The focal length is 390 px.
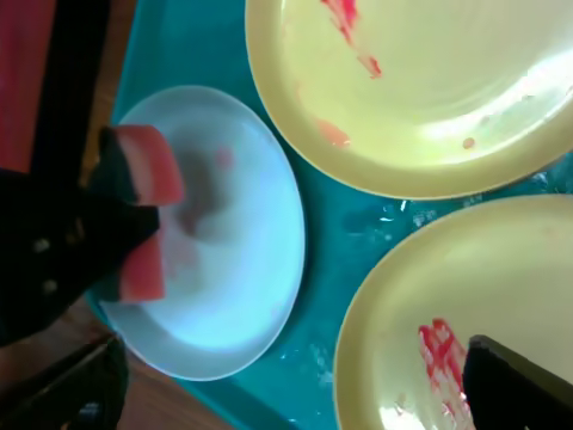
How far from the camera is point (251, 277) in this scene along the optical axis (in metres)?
0.248

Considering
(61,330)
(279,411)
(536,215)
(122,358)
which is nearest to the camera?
(122,358)

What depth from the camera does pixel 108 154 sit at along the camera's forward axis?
7.87 inches

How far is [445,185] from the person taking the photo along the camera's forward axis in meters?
0.176

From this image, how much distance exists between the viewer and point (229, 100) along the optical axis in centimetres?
24.1

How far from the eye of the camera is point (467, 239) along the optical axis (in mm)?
176

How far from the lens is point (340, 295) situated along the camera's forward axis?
219 mm

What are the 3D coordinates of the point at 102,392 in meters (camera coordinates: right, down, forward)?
(-0.040, 0.038, 0.084)

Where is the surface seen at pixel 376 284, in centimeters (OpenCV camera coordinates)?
(4.6, 3.5, 19.5)

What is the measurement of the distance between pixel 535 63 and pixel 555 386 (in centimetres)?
15.2

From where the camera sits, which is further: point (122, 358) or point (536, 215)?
point (536, 215)

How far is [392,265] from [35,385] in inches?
6.13

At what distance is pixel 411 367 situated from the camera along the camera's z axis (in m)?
0.193

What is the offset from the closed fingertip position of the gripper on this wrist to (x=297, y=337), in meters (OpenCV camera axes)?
(0.005, 0.039, 0.138)

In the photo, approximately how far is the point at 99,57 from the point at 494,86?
0.296 m

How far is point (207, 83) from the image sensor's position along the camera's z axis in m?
0.263

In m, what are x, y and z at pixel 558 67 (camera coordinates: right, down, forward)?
(0.115, -0.062, 0.160)

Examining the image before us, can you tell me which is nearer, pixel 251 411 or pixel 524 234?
pixel 524 234

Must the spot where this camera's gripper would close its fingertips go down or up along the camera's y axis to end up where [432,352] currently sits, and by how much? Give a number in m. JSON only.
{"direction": "down", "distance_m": 0.034}

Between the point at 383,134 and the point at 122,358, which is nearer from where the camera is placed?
the point at 122,358

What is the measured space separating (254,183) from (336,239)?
63mm

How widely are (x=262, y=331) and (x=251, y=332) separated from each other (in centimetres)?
1.0

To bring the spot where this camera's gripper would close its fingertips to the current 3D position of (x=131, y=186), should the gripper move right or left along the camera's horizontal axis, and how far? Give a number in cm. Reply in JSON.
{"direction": "left", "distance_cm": 8.0}

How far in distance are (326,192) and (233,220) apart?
0.068 metres

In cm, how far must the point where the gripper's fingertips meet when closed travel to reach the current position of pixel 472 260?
12.0

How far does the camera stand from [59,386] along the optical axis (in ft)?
0.229

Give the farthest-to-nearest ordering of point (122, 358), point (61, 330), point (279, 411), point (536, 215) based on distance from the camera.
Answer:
1. point (61, 330)
2. point (279, 411)
3. point (536, 215)
4. point (122, 358)
